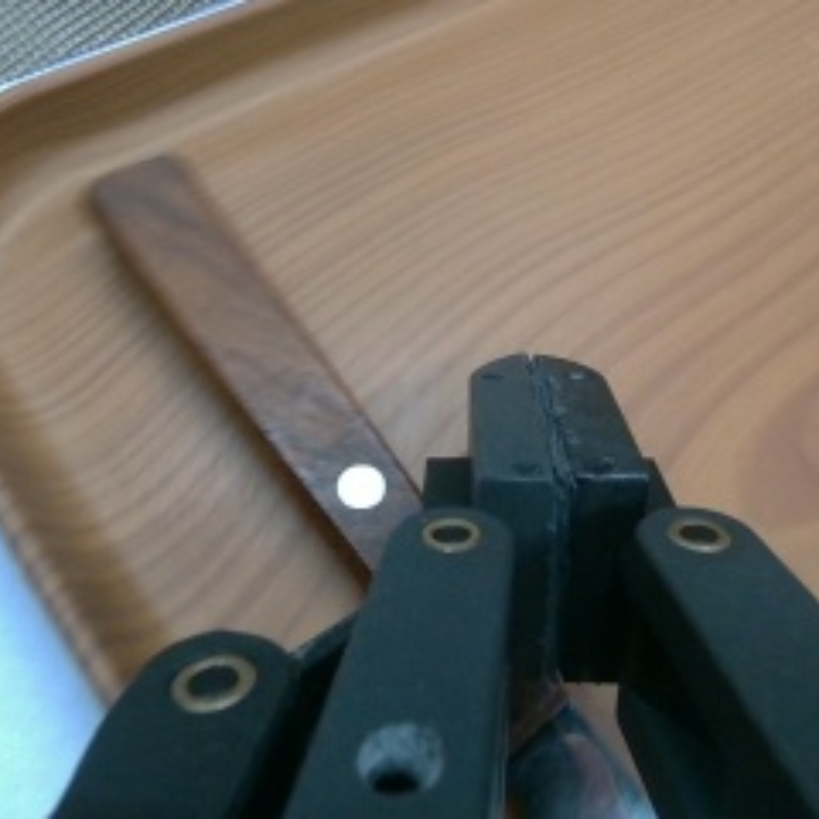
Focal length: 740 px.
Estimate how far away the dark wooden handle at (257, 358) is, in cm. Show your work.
Real span ≈ 1.5 cm
Opposite edges: (224, 384), (303, 325)
Span in the image = sqrt((303 - 224)^2 + (384 - 325)^2) = 99 px
Depth = focal length * real span / span in the image = 740 * 1.5 / 99 = 11.2 cm
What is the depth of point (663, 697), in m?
0.071
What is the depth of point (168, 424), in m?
0.108
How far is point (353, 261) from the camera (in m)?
0.125
